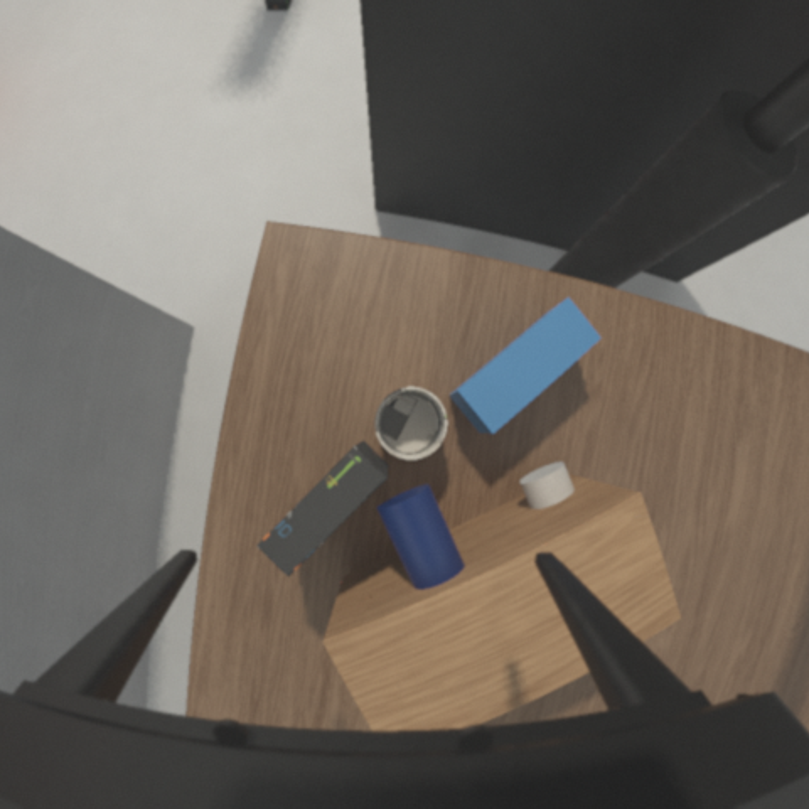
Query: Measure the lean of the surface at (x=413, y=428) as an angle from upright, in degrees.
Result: 90
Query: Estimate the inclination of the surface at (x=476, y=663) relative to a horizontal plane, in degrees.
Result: 0
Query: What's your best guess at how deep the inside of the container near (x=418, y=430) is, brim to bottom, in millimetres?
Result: 36
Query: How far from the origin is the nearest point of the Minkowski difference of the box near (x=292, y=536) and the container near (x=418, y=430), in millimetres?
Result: 7
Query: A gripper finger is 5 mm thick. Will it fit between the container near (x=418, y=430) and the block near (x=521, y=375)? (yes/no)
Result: Yes.
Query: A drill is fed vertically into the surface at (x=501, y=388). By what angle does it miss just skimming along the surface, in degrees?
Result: 90
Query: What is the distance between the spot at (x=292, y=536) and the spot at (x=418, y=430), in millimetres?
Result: 111
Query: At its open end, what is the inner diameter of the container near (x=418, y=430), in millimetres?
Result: 36
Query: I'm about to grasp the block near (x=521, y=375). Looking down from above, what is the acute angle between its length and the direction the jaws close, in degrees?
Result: 40
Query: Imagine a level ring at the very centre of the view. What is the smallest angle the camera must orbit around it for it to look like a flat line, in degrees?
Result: 87
